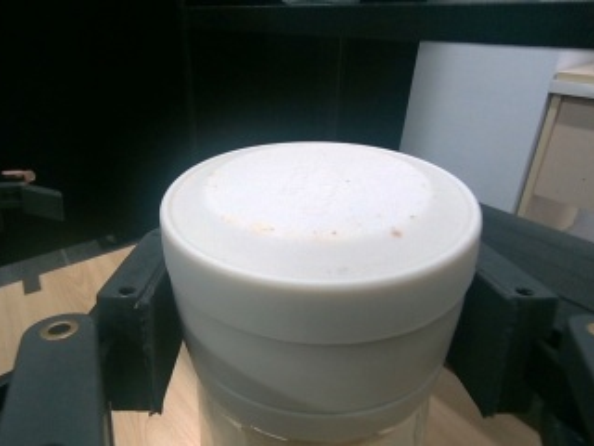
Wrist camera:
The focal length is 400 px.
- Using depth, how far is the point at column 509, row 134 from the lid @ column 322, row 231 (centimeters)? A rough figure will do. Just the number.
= 166
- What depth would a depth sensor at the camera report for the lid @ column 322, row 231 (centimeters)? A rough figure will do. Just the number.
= 6
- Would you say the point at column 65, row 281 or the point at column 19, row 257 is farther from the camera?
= point at column 19, row 257
